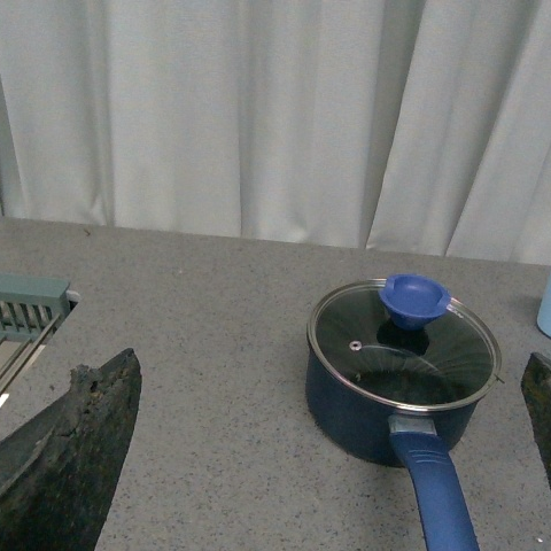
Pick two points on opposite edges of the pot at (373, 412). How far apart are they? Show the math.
Physical span ≈ 13.5 cm
Edge pixels: (308, 403), (466, 422)
Apparent span = √((466 − 308)² + (422 − 403)²) = 159 px
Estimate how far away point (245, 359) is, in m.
0.493
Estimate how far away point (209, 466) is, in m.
0.382
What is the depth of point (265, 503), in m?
0.359
